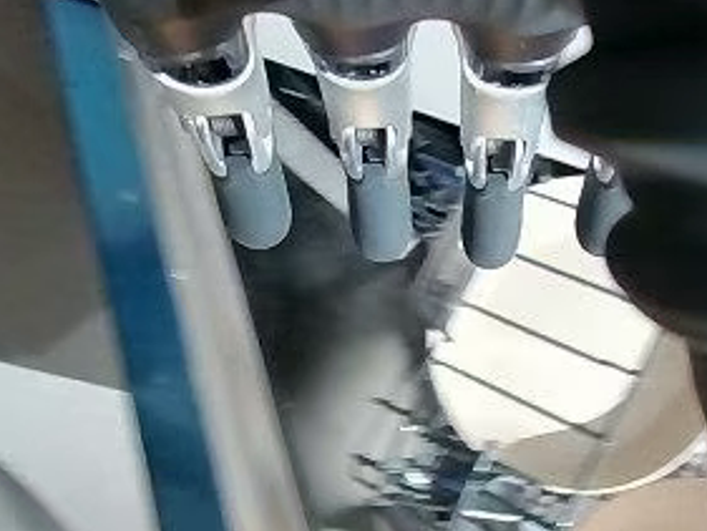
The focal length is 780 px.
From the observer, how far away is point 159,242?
44.9 centimetres

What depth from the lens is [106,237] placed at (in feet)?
1.50

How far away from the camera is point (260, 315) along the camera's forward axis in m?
0.44

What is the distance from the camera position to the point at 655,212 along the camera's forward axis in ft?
0.22

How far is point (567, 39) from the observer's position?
125mm

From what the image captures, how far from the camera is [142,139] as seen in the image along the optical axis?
486mm

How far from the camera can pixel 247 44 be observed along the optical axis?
133 mm

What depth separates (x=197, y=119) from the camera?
0.500ft

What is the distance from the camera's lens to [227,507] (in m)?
0.37
